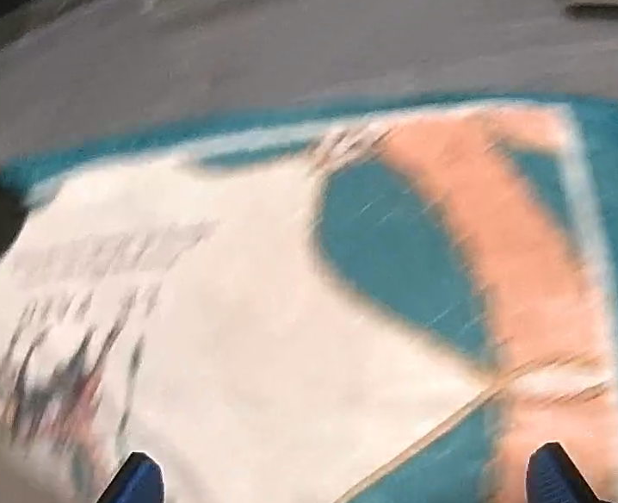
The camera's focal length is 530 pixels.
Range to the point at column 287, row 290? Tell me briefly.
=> Approximately 26.9 cm.
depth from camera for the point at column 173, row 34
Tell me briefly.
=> Roughly 92.4 cm.
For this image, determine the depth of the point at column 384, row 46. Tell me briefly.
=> It's about 73.5 cm away.
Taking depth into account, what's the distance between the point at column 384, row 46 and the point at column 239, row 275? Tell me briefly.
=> About 57.1 cm apart.
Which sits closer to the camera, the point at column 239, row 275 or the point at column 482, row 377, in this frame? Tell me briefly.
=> Should be the point at column 482, row 377.
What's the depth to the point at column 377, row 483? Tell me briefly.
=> Around 20.3 cm.
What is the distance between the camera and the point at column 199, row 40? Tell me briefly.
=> That's 88.0 cm.
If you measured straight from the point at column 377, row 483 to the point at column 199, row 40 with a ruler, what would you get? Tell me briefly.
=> Roughly 85.6 cm in a straight line.
